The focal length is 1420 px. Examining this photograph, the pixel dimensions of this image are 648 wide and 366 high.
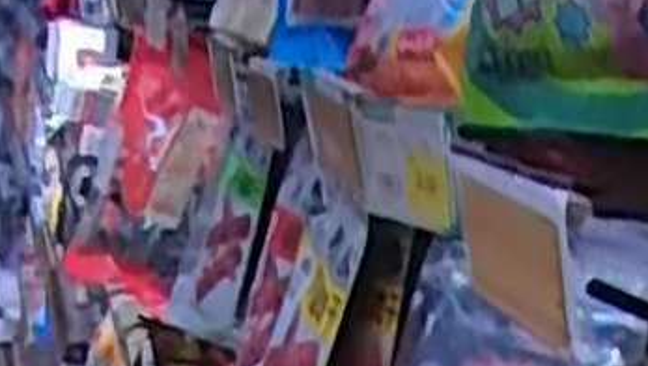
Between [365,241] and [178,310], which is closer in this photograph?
[365,241]

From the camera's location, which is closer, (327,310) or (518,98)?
(518,98)

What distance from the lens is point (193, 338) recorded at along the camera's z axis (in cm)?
127.0

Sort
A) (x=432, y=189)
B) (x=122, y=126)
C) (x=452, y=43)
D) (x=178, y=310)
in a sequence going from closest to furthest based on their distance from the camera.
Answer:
(x=432, y=189), (x=452, y=43), (x=178, y=310), (x=122, y=126)

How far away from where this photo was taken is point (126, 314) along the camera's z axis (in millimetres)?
1394

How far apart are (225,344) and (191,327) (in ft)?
0.164

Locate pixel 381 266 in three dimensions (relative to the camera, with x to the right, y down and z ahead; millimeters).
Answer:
(29, 41, 708)

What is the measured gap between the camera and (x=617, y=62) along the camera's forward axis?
498mm

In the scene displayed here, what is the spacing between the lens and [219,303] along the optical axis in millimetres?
1070

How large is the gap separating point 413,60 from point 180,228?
0.719m

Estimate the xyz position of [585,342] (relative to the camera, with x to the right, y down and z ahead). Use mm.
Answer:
(91, 55, 489)

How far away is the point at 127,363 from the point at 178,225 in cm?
20.2

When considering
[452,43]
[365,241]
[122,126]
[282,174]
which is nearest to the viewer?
[452,43]

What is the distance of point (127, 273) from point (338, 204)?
24.75 inches

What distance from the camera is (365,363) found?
2.339 feet

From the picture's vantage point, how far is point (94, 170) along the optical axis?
1850mm

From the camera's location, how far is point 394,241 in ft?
2.276

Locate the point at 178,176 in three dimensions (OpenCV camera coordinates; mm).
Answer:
(-144, -6, 1427)

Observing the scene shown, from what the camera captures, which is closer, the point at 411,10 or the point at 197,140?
the point at 411,10

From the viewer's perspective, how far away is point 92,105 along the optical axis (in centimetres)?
185.9

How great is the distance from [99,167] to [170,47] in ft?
1.807

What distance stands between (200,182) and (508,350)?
2.879 ft

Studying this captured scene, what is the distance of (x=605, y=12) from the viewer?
497mm
